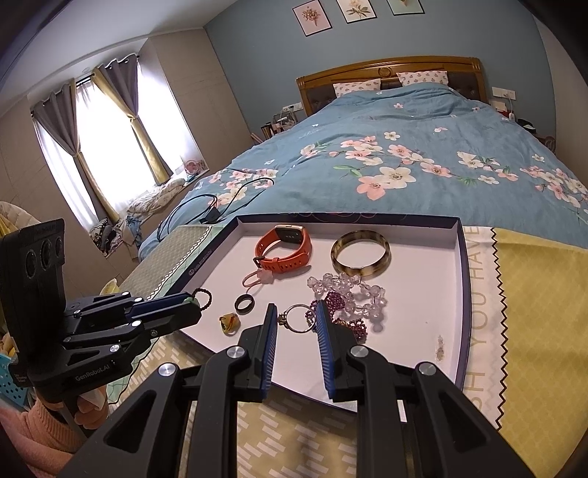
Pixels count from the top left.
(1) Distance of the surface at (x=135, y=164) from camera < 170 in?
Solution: Yes
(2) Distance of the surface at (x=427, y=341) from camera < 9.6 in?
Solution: Yes
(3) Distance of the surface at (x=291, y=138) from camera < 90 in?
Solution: Yes
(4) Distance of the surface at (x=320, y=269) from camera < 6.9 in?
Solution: No
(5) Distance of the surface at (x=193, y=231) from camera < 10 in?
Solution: No
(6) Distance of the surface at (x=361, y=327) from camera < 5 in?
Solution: No
